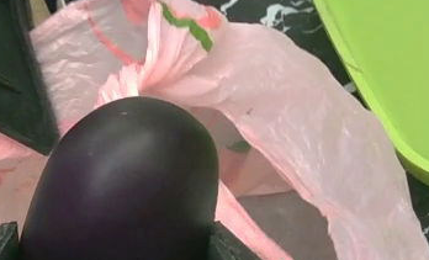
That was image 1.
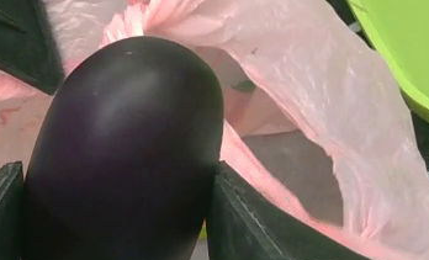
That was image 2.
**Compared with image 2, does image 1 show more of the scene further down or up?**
up

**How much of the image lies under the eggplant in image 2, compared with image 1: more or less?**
more

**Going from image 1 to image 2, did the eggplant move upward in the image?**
yes

